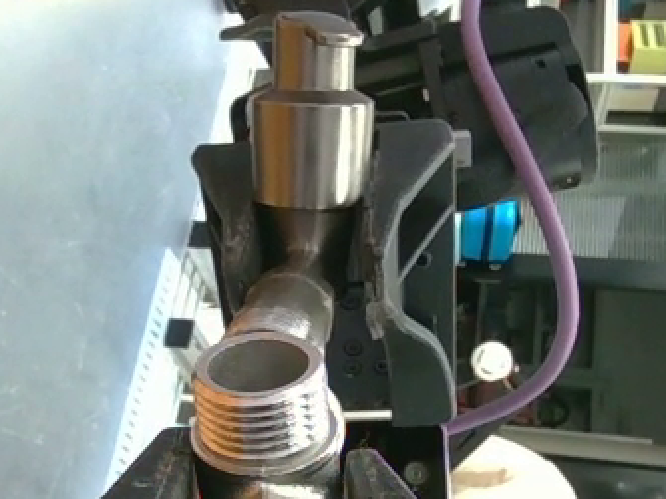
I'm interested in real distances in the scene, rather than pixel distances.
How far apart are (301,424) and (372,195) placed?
9.5cm

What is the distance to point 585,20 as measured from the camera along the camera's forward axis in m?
4.840

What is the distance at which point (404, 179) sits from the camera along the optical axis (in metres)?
0.220

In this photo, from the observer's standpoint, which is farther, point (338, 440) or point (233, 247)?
point (233, 247)

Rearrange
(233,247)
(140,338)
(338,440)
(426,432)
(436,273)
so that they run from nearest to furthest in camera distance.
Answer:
1. (338,440)
2. (233,247)
3. (436,273)
4. (426,432)
5. (140,338)

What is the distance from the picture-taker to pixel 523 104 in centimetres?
33.1

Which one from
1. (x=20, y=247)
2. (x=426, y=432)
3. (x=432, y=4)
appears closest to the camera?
(x=426, y=432)

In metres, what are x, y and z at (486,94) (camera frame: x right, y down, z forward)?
(0.056, -0.056, 0.329)

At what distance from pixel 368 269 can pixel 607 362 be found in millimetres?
4624

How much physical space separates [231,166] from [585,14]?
4.968 meters

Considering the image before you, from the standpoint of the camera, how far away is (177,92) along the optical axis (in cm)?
81.7

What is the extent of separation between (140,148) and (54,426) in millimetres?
252

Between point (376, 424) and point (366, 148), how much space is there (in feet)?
0.456

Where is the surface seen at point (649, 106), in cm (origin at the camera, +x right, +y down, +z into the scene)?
(168.5, -75.5, 481.6)

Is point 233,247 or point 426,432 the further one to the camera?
point 426,432

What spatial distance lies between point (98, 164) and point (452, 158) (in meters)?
0.455

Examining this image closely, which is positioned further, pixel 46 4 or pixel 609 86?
pixel 609 86

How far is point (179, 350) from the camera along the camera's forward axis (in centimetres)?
81.0

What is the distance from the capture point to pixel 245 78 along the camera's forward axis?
1.022m

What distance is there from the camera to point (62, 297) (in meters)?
0.604

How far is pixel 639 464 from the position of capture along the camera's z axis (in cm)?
418.3

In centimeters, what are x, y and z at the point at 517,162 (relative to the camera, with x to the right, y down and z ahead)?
(6.7, -3.1, 32.6)

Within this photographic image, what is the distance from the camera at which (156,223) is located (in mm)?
777
